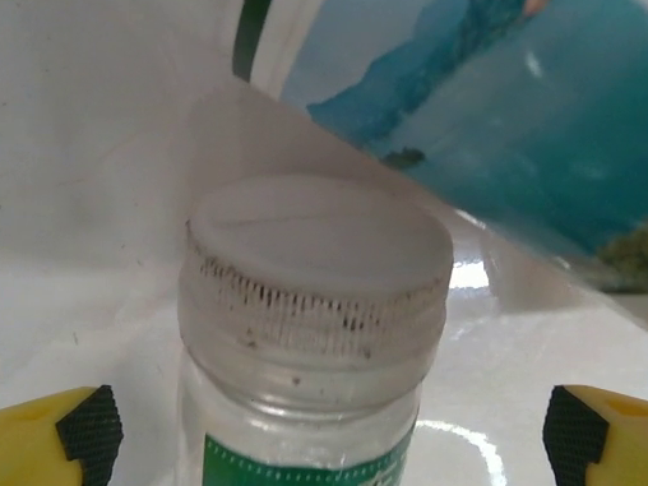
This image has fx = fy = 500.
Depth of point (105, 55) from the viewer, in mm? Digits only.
90
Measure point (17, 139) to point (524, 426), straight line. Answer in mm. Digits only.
131
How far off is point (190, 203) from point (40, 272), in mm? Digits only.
44
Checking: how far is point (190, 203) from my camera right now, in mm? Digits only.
103
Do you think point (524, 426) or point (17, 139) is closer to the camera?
point (17, 139)
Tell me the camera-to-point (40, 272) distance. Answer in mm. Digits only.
116
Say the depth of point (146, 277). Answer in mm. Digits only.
113
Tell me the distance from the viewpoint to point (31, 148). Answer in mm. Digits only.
101
